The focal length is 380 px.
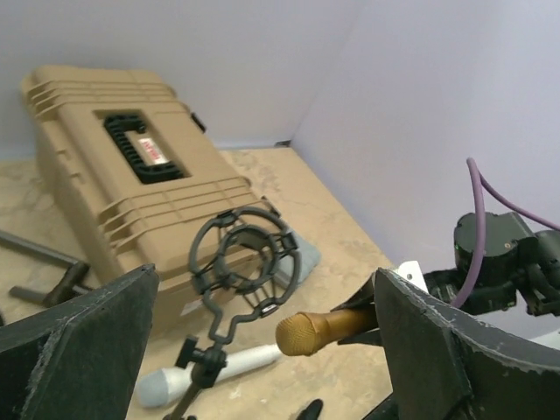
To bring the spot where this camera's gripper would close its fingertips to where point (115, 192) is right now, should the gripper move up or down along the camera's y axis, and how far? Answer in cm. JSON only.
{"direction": "up", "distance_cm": 4.7}

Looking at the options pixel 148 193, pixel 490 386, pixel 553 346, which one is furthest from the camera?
pixel 553 346

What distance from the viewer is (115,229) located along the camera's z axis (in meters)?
0.446

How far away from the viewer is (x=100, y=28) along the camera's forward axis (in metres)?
0.652

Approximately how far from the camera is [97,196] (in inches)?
19.10

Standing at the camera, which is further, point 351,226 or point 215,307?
point 351,226

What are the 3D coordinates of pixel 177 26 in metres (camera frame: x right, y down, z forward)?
(-0.197, -0.352, 0.724)

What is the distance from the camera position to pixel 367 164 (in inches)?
40.15

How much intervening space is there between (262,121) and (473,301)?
2.616ft

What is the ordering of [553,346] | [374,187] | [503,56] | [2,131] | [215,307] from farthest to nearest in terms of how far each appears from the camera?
[374,187], [503,56], [2,131], [553,346], [215,307]

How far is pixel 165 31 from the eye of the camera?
718mm

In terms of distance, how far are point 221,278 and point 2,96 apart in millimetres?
605

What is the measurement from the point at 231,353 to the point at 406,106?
2.282 ft

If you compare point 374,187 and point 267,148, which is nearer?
point 374,187

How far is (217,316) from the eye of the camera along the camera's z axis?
293mm

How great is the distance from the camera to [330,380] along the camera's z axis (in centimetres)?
65.6

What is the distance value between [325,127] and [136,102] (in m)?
0.616

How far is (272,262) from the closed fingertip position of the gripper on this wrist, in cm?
17.4

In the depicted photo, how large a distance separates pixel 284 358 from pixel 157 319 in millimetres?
241

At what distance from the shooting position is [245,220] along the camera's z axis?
0.339 metres

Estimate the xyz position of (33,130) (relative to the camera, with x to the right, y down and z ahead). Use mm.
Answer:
(-466, -150, 714)

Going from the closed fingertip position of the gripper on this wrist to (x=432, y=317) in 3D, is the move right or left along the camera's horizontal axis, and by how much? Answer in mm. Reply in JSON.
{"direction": "right", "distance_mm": 44}

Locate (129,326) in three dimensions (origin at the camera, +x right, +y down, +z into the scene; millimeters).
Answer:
(-47, 37, 118)

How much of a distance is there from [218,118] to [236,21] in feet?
0.807

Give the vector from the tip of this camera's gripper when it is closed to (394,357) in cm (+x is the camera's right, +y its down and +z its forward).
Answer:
(4.2, 2.2, -2.9)

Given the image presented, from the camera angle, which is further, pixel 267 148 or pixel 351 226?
pixel 267 148

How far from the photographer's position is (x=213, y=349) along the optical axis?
0.907 feet
